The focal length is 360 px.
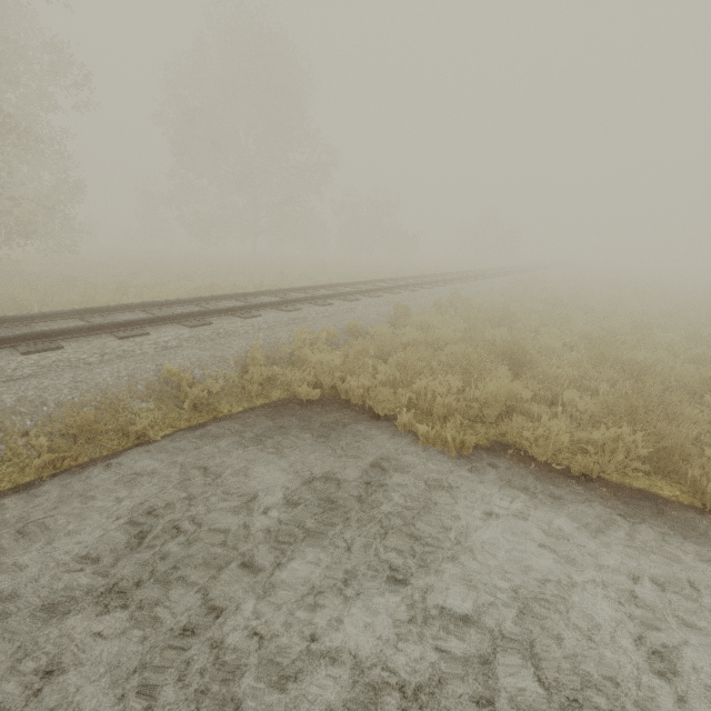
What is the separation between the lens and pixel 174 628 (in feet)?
8.11

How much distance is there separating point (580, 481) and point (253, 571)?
11.8 ft

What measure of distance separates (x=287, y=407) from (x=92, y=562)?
9.58ft

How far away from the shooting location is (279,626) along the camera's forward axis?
2527mm

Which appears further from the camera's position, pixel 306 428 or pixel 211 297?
pixel 211 297

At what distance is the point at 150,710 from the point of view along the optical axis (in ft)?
6.76

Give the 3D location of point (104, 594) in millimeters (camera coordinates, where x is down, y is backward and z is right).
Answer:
(1791, -2660, -1875)

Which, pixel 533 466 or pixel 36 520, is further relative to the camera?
pixel 533 466

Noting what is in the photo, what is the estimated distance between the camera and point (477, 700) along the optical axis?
2.18 m

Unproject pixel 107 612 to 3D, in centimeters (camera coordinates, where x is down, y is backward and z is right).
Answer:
(184, -254, -178)

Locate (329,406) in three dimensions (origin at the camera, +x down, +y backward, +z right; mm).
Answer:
(790, -5555, -408)

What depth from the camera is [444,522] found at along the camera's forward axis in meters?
3.48

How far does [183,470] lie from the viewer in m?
4.00

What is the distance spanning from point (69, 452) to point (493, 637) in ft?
14.8

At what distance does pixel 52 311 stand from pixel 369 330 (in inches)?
245

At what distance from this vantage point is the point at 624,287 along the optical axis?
64.0 feet

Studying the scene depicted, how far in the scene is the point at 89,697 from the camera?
210 cm

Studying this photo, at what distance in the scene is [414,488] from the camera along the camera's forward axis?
392 centimetres

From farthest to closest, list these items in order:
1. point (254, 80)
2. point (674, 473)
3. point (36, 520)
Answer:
point (254, 80) → point (674, 473) → point (36, 520)

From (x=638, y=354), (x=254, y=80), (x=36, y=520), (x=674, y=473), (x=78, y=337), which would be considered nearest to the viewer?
(x=36, y=520)
